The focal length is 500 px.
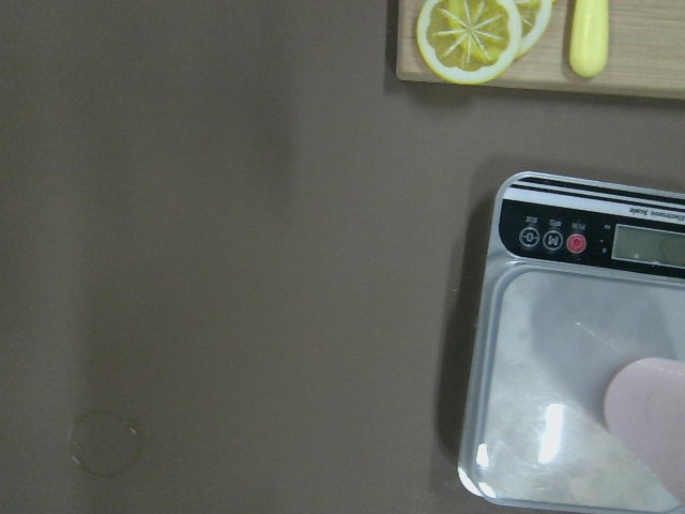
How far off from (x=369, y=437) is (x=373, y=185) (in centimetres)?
16.3

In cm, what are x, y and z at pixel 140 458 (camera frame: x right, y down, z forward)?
(-13.1, 12.9, 32.2)

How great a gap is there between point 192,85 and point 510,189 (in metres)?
0.201

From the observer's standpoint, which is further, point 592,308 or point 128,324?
point 128,324

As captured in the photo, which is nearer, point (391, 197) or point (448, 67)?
point (448, 67)

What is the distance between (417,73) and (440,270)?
12.1 centimetres

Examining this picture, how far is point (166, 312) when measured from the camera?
0.314m

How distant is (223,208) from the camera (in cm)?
30.9

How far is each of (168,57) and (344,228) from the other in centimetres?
14.8

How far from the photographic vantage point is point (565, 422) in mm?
292

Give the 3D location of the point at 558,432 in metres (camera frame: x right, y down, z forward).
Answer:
(0.127, 0.101, 0.293)

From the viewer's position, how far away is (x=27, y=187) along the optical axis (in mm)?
304

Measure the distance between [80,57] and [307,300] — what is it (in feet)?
0.658

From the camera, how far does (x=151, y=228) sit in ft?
1.013

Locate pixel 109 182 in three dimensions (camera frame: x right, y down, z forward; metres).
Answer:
(-0.143, -0.047, 0.305)

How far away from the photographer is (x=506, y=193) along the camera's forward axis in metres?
0.294

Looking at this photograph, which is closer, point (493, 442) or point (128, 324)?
point (493, 442)

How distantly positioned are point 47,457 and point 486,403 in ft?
0.916

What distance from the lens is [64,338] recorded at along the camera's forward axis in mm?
314

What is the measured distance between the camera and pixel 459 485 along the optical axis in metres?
0.331

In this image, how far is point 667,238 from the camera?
300 millimetres
